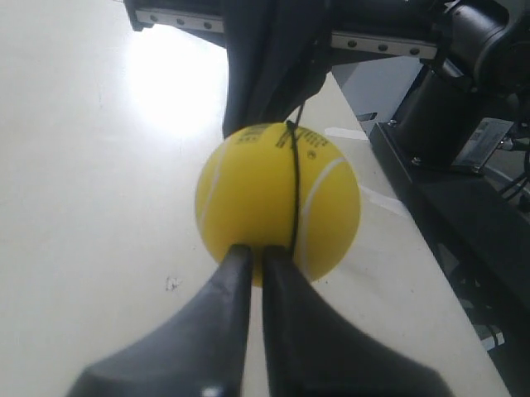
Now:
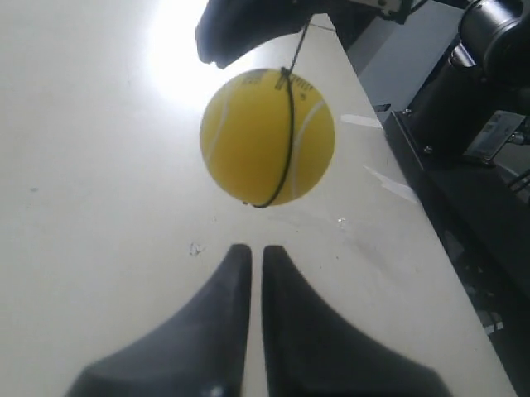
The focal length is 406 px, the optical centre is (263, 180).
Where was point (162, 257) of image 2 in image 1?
[137, 294]
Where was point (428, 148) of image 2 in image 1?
[416, 159]
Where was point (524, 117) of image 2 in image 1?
[512, 123]
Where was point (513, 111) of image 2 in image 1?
[500, 118]
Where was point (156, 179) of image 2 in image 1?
[131, 208]
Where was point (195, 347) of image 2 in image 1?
on the gripper
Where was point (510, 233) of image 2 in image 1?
[506, 244]
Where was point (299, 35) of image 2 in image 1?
hidden
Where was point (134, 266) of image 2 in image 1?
[105, 307]
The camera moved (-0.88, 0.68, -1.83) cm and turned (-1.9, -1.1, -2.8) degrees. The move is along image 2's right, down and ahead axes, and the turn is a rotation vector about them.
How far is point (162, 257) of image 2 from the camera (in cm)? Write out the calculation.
Same point in image 1: (137, 294)
Lens distortion: small
With the camera's turn undone = (137, 294) rotated by (1.9, 1.1, 2.8) degrees = (142, 273)
Parallax in x = 142 - 162 = -20 px
Pixels from centre = 142 - 263 = -121 px
Depth = (focal length * move right - pixels from centre * move ahead) / parallax = (406 * (-0.88) - (-121) * (-1.83)) / (-20) = (-357.28 - 221.43) / (-20) = -578.71 / (-20) = 28.9 cm
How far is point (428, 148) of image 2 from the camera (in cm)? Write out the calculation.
Same point in image 1: (416, 159)
Lens distortion: small
With the camera's turn undone = (416, 159) rotated by (1.9, 1.1, 2.8) degrees = (426, 153)
Parallax in y = 153 - 148 = 5 px, too small to triangulate
Depth: about 42.8 cm
